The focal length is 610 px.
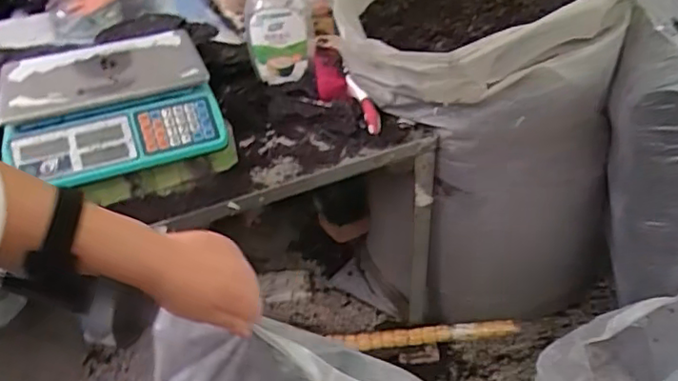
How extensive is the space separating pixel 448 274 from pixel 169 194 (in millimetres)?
685

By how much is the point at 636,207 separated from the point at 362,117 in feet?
1.845

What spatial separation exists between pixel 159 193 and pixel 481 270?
745mm

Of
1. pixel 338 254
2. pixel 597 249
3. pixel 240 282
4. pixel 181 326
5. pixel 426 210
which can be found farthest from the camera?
pixel 338 254

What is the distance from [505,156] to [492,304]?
0.456m

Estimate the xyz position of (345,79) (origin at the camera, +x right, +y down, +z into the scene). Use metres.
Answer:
(0.013, -0.230, 1.274)

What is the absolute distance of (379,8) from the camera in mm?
1384

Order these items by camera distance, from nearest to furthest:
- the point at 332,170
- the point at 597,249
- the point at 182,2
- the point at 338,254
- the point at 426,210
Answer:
1. the point at 332,170
2. the point at 426,210
3. the point at 597,249
4. the point at 338,254
5. the point at 182,2

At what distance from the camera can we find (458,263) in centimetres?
138.9

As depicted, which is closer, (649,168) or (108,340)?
(649,168)

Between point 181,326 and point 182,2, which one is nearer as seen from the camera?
point 181,326

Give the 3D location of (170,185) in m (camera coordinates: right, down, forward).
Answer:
(-0.291, -0.009, 1.053)

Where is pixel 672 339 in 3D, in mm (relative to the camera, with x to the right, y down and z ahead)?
(656, 293, 1199)

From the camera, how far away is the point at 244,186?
3.580 feet

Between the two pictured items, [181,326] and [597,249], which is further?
[597,249]

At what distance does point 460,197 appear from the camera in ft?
4.051

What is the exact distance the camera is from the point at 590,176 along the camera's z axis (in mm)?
1223

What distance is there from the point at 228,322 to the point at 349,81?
0.838m

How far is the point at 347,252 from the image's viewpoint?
5.636 feet

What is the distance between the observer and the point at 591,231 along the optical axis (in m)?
1.352

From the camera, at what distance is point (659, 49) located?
109.2 centimetres

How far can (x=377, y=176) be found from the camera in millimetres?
1596

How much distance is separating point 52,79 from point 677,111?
1043 mm
